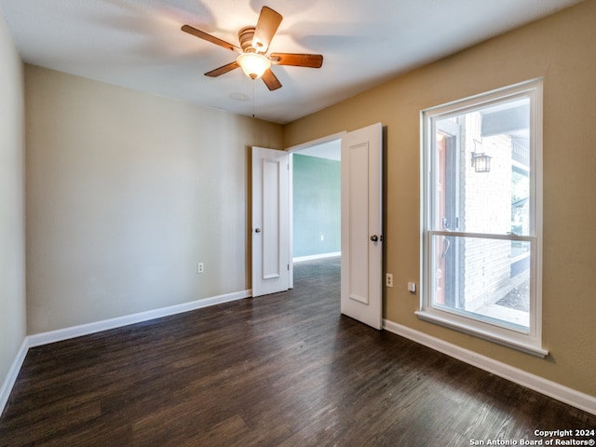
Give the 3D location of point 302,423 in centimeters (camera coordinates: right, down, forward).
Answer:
(2, 115, 156)

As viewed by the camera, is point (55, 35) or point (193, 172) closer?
point (55, 35)

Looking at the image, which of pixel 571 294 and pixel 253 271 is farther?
pixel 253 271

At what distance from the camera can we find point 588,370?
5.46 feet

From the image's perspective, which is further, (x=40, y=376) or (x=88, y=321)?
(x=88, y=321)

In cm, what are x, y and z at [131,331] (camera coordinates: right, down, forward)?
(-169, 109, 277)

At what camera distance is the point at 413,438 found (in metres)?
1.46

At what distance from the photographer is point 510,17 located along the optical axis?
179 centimetres

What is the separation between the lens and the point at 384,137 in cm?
275

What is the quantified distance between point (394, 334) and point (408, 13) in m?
2.62

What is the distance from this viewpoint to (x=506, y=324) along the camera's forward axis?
204 cm

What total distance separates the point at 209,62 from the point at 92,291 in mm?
2471

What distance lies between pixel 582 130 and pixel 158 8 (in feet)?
9.02

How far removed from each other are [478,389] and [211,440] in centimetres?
173

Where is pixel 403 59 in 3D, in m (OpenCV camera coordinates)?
(0.90, -1.40, 2.31)

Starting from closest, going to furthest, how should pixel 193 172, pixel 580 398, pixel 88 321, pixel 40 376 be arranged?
pixel 580 398 → pixel 40 376 → pixel 88 321 → pixel 193 172

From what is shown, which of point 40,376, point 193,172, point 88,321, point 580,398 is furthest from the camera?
point 193,172

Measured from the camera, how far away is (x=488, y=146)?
7.11 feet

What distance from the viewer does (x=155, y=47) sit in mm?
2145

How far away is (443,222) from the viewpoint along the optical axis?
8.00 feet

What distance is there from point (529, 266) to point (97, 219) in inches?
148

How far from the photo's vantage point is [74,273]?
263cm

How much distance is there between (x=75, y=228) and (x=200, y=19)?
2.21m
